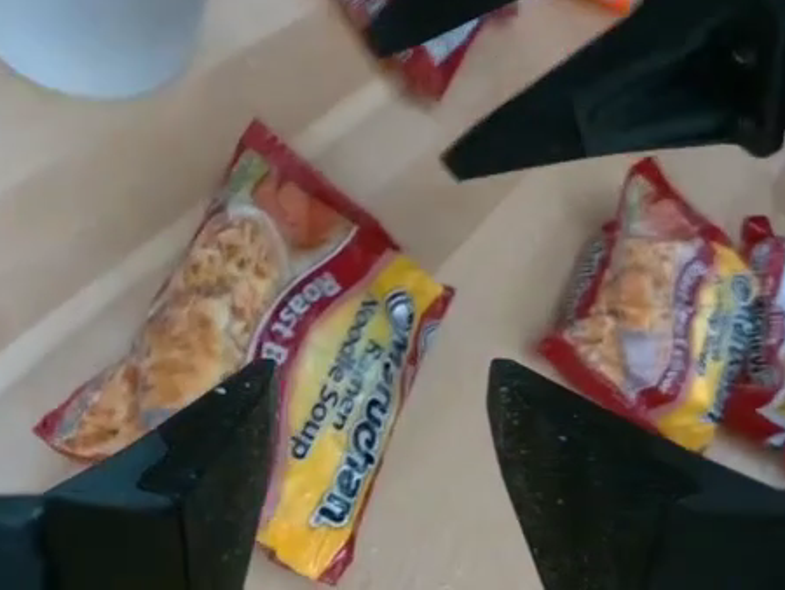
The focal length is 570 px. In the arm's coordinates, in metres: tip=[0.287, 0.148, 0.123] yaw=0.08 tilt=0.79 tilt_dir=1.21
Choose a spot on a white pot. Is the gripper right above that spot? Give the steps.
White pot: pixel (88, 23)
Where the gripper would land: (223, 434)
Offset right in the picture ≈ -0.069 m
Offset up in the picture ≈ 0.130 m
Picture right, in the arm's axes = (cos(yaw), sin(yaw)) = (cos(0.08), sin(0.08)) = (0.997, 0.080)
Picture up, in the arm's axes = (-sin(yaw), cos(yaw)) = (-0.080, 0.997)
Move = offset right × picture right + offset up × picture up = -0.069 × (0.997, 0.080) + 0.130 × (-0.080, 0.997) = (-0.079, 0.124) m
Goal = tip + move = (0.287, 0.148) + (-0.079, 0.124) = (0.208, 0.272) m
Length of the move = √((-0.079)² + 0.124²) = 0.147 m
Lined up (within 0.02 m)? 0.147 ≥ 0.02, so no
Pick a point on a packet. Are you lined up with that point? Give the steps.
Packet: pixel (646, 344)
Where the gripper would land: (223, 434)
Offset right in the picture ≈ 0.201 m
Offset up in the picture ≈ 0.047 m
Picture right, in the arm's axes = (cos(yaw), sin(yaw)) = (cos(0.08), sin(0.08)) = (0.997, 0.080)
Picture up, in the arm's axes = (-sin(yaw), cos(yaw)) = (-0.080, 0.997)
Move = offset right × picture right + offset up × picture up = 0.201 × (0.997, 0.080) + 0.047 × (-0.080, 0.997) = (0.197, 0.063) m
Goal = tip + move = (0.287, 0.148) + (0.197, 0.063) = (0.484, 0.211) m
Length of the move = √(0.197² + 0.063²) = 0.207 m
Lined up (within 0.02 m)? 0.207 ≥ 0.02, so no
